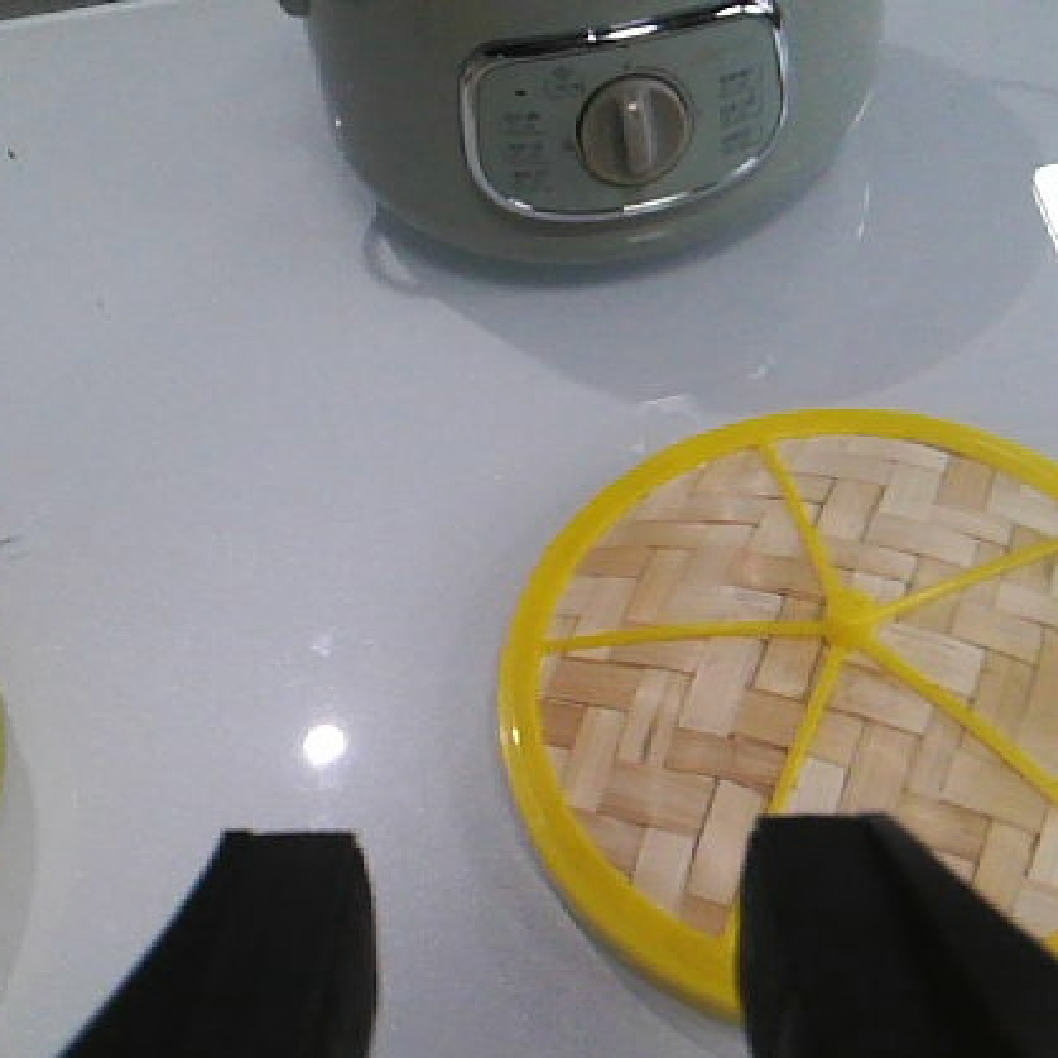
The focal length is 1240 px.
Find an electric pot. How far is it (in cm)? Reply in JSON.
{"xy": [521, 127], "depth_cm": 45.8}
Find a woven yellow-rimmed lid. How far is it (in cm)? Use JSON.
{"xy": [819, 612], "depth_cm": 38.2}
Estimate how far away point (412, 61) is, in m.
0.46
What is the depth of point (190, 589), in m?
0.47
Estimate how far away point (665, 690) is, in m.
0.38
